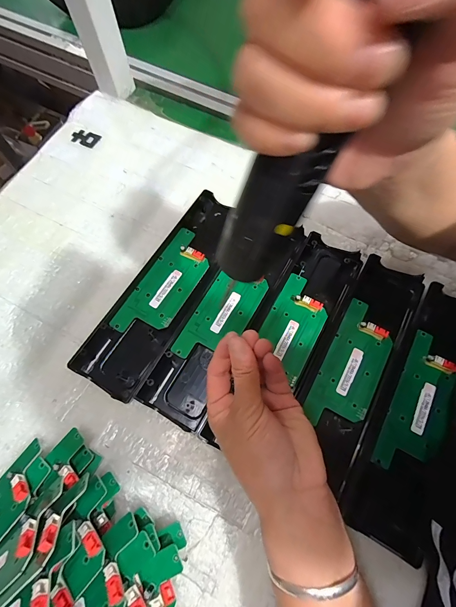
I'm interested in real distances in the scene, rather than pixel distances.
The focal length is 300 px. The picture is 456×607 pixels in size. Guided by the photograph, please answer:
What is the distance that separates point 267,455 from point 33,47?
0.74 meters

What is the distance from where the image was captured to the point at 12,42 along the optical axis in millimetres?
544

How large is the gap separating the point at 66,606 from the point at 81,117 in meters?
0.54

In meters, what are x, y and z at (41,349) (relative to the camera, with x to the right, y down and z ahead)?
(-0.196, 0.049, 0.315)

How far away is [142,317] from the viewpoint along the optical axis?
0.32 metres

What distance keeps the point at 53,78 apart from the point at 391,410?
767mm

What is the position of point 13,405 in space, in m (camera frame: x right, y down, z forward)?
(-0.211, 0.101, 0.293)

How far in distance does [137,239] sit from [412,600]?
0.42 m

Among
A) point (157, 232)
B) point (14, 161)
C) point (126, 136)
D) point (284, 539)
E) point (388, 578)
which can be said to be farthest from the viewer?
point (14, 161)

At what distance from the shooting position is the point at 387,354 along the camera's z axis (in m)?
0.30

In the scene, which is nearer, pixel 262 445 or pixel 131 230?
pixel 262 445

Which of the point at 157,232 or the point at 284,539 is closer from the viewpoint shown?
the point at 284,539

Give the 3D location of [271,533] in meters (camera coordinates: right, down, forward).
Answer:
(0.027, 0.142, 0.182)

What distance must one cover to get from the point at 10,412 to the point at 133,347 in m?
0.13

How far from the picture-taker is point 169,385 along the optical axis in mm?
295

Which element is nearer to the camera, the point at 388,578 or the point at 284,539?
the point at 284,539

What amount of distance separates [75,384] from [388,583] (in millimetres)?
322

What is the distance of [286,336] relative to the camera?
307 millimetres

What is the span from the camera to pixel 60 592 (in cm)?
19.7

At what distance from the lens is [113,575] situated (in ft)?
0.66

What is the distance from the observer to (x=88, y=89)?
55.5 cm

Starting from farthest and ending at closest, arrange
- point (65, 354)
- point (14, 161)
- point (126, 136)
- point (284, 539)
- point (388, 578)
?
point (14, 161) > point (126, 136) > point (65, 354) > point (388, 578) > point (284, 539)

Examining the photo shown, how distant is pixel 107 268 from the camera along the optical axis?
13.70 inches
